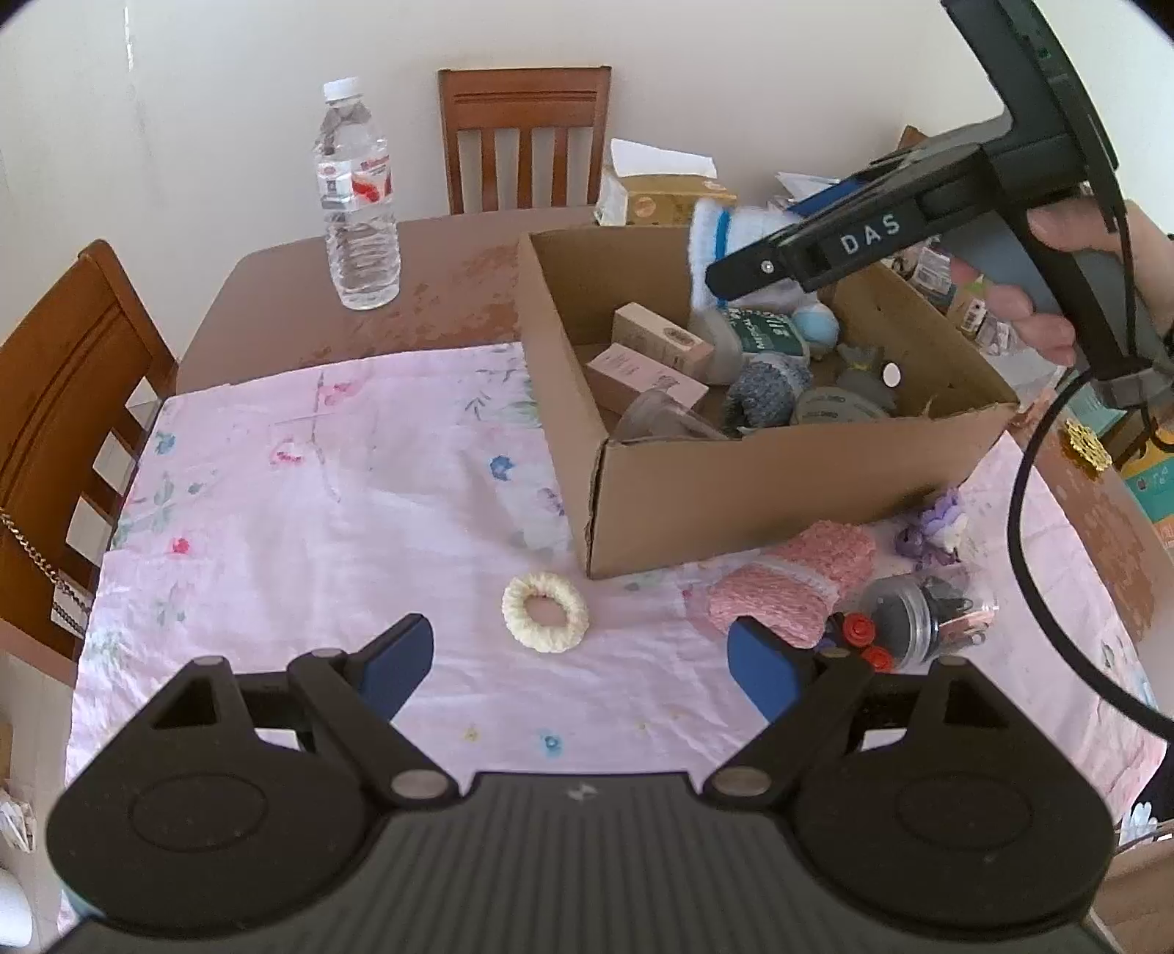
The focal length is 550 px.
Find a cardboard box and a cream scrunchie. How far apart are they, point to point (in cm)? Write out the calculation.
Cardboard box: at (674, 501), depth ≈ 25.3 cm
Cream scrunchie: at (556, 588), depth ≈ 28.2 cm
Difference in the image plane ≈ 7.2 cm
Depth difference = 28.2 − 25.3 = 2.9 cm
Distance = √(difference in the image plane² + depth difference²) = √(7.2² + 2.9²) = 7.8 cm
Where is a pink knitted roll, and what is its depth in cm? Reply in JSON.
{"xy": [792, 588], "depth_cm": 24.1}
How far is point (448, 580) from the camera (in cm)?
29.1
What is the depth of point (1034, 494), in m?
0.36
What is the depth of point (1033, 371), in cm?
39.2
